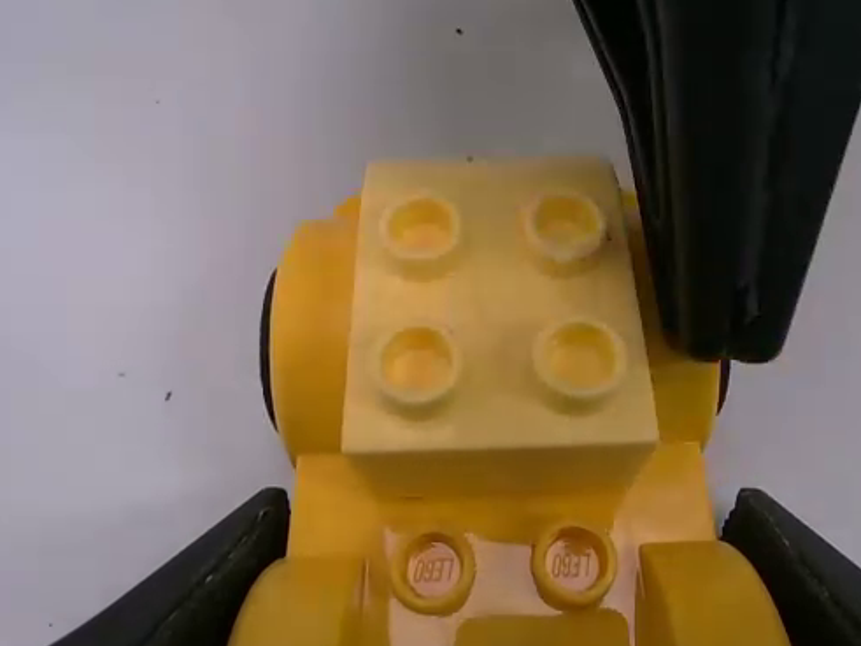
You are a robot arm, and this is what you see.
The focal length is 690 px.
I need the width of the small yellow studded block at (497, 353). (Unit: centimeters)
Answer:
around 3.1 centimeters
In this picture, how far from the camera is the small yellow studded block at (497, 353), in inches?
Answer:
around 2.9 inches
